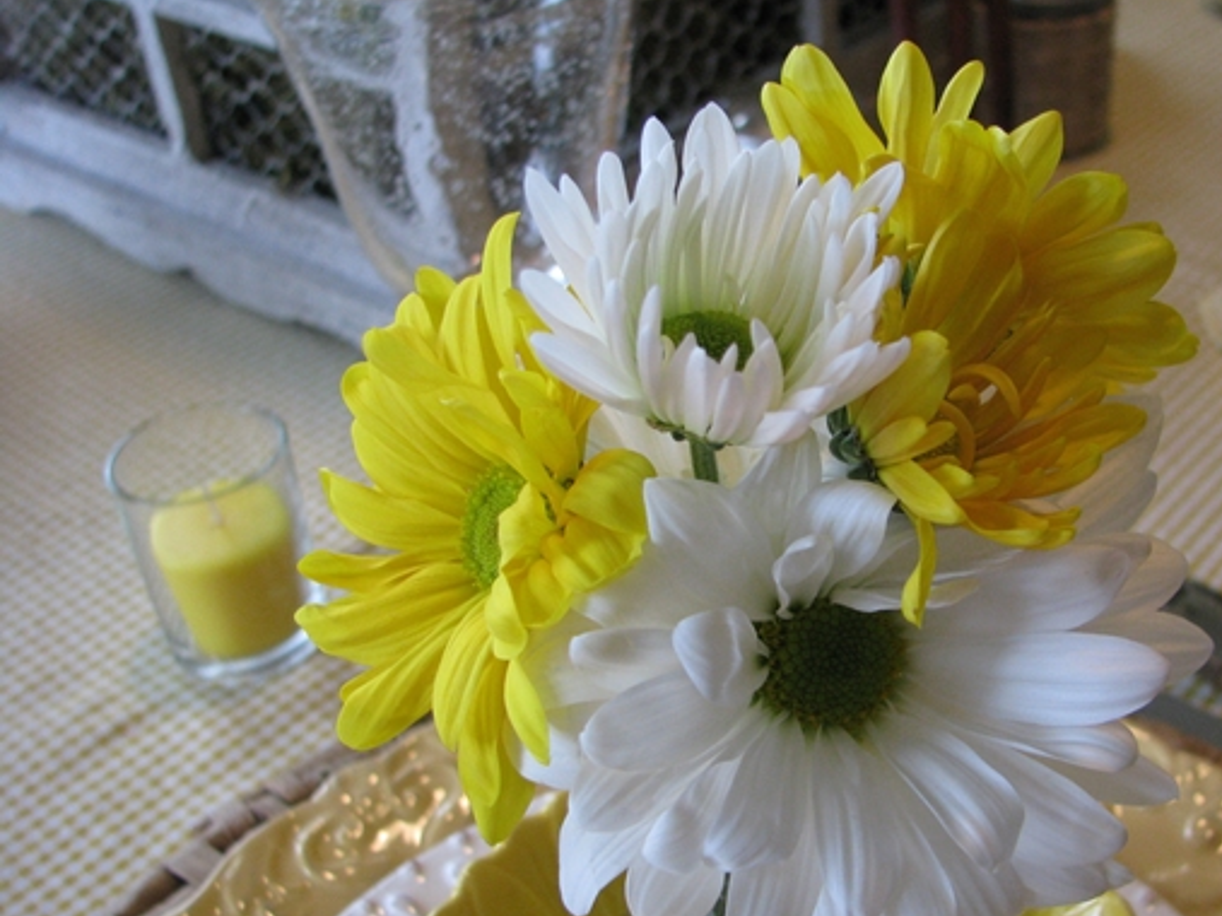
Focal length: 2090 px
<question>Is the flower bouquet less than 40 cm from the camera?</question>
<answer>yes</answer>
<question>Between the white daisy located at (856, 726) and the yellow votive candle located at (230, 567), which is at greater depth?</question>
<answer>Comparing how far the white daisy located at (856, 726) and the yellow votive candle located at (230, 567) are from the camera, the farther is the yellow votive candle.</answer>
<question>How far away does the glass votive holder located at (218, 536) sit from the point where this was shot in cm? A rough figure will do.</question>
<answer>The estimated depth of the glass votive holder located at (218, 536) from the camera is 52 cm.</answer>
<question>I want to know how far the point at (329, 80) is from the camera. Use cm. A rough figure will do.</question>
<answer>Measured from the camera, the point at (329, 80) is 54 cm away.</answer>
